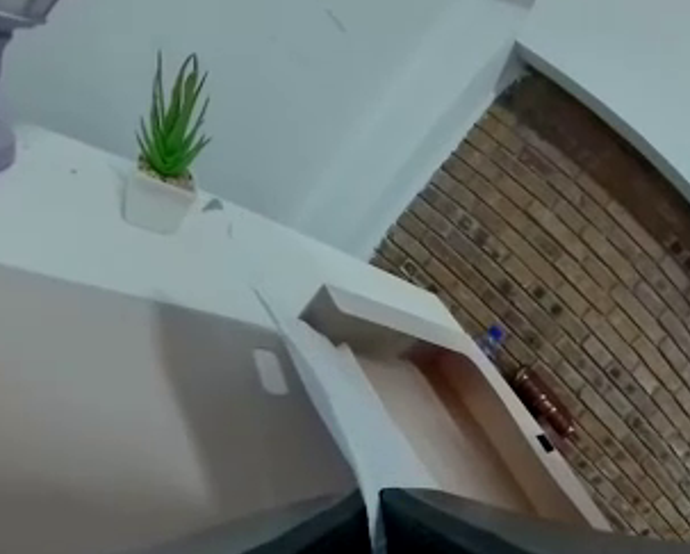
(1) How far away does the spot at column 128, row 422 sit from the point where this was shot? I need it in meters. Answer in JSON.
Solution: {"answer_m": 0.133}
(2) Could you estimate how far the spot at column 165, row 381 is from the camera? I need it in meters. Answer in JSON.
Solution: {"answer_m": 0.163}
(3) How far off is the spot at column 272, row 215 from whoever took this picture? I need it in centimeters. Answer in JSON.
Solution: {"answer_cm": 87.9}
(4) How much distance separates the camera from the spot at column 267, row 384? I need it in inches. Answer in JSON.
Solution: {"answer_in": 8.2}
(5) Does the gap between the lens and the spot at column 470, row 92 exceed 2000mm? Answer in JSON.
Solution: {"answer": false}
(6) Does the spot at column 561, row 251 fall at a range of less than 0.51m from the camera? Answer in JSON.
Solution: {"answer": false}
